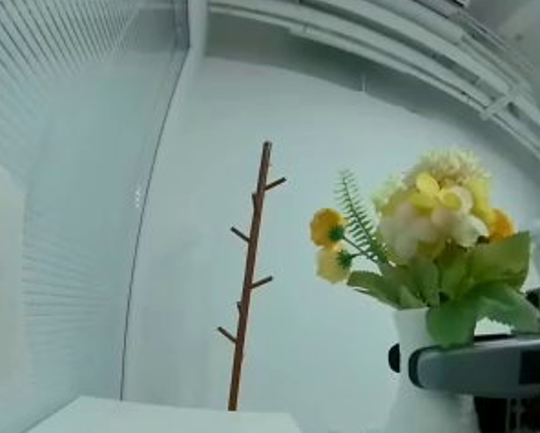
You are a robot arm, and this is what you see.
Which lies at the greater depth: the point at (97, 254) or the vase near (435, 410)?
Answer: the point at (97, 254)
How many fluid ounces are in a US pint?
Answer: There are 16 US fluid ounces in a US pint.
how far away is the point at (174, 256) from the camera in this shot
Use m.
Answer: 1.39 m
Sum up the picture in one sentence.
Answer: A wide-angle view shows a white vase of yellow and cream flowers beside a gripper, with a brown wooden coat stand against a pale wall.
Between the point at (495, 148) and the vase near (435, 410), how far is it, in m?
Answer: 2.99 m
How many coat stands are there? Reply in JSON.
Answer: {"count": 1}
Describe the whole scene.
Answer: The room has pale walls, a striped translucent panel on the left and white pipes or beams overhead. A brown coat stand with short pegs is near the middle, behind a white surface. On the right, a gripper is at a white vase holding yellow, cream and orange flowers with green leaves.
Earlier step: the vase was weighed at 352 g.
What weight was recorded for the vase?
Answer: 352 g.
